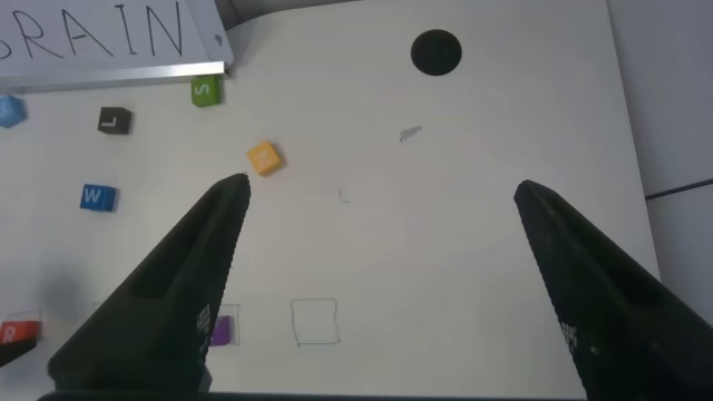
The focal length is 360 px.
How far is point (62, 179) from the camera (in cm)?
44.3
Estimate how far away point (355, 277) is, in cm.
39.5
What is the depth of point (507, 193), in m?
0.394
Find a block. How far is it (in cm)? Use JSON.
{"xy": [97, 194], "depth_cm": 41.8}
